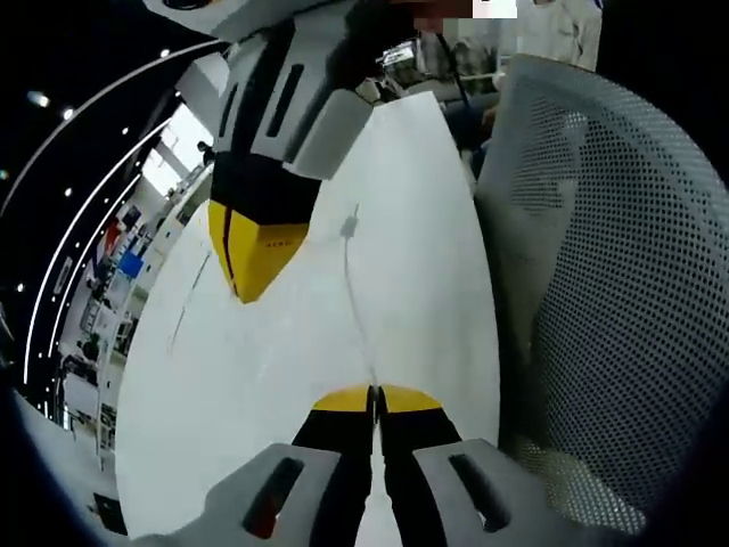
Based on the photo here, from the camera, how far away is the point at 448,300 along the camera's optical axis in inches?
7.77

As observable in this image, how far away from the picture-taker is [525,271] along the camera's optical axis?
0.518 ft

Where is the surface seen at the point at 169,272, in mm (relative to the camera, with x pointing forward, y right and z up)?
(683, -771, 8)

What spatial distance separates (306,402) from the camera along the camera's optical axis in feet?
0.647

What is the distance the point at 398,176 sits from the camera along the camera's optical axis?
1.086ft

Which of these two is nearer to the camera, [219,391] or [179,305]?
[219,391]

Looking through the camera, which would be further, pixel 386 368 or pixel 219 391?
pixel 219 391

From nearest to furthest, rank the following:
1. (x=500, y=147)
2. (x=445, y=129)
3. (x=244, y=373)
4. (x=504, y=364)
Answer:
(x=504, y=364) → (x=500, y=147) → (x=244, y=373) → (x=445, y=129)

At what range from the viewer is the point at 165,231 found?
69.67 inches

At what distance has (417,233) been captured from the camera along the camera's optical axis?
25.4 cm

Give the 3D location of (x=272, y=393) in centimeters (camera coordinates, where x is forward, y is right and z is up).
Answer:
(21.7, -10.3, -12.4)

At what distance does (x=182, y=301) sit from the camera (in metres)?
0.459

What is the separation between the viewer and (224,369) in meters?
0.267

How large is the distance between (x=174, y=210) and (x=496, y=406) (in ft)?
11.303

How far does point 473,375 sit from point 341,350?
11.9cm

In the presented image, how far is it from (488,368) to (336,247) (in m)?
0.218

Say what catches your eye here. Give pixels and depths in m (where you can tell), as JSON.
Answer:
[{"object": "white counter", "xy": [422, 228], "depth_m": 0.255}, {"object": "grey mesh chair", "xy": [615, 285]}]

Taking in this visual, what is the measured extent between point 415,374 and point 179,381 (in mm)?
421
